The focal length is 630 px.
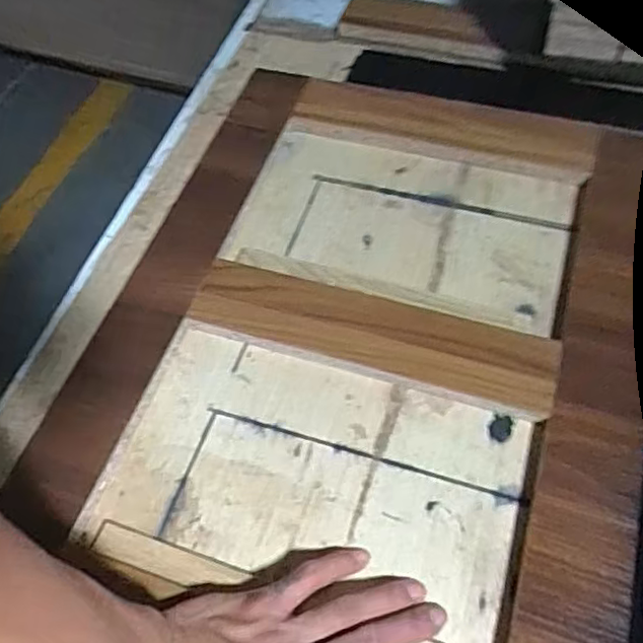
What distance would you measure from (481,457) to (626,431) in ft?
0.315

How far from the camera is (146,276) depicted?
51.2 cm

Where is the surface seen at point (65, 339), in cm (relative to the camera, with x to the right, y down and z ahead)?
(-19.8, 1.4, 48.9)

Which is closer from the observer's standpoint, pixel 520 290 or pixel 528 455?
pixel 528 455

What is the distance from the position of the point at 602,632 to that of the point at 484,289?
24.4 centimetres

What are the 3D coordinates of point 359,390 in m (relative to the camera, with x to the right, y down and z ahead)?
(0.027, 0.050, 0.454)

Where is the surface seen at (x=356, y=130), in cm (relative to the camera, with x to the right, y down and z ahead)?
(3.3, -17.9, 59.3)

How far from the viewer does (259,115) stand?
59.9 cm

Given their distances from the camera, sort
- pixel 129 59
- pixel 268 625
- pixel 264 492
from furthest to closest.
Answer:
pixel 129 59, pixel 264 492, pixel 268 625

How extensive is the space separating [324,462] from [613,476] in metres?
0.184

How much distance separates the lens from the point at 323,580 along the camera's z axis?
0.368 meters

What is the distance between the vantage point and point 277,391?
1.504ft

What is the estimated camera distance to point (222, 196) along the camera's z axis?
55.3cm

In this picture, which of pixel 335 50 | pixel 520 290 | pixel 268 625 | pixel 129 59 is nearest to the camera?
pixel 268 625

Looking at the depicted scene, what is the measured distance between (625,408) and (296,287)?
0.248 m

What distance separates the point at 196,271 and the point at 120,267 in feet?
0.255

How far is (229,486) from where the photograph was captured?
0.425 metres

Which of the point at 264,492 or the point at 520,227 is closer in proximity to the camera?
the point at 264,492

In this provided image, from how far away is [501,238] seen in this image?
52.5 cm

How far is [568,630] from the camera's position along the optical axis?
13.94 inches

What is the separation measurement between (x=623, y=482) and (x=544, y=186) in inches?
10.49

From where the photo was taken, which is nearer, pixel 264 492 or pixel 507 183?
pixel 264 492

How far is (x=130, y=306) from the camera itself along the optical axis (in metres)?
0.497
